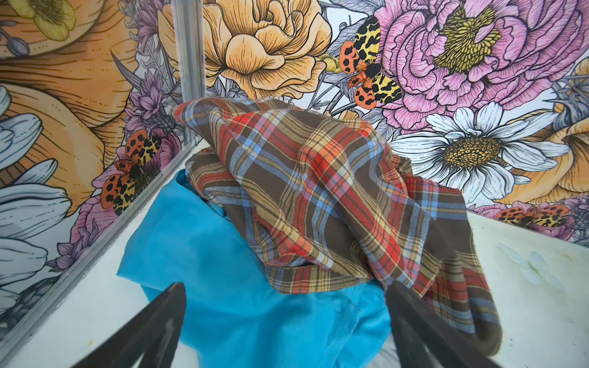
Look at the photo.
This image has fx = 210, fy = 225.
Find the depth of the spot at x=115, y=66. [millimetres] It's about 285 mm away.
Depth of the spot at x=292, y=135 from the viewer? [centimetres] It's 25 cm away.
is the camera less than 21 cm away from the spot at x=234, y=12 Nope.
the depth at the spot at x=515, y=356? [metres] 0.30 m, roughly.
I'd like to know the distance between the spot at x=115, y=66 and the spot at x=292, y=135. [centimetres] Straight line: 26 cm.
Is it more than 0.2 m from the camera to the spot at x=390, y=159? Yep.
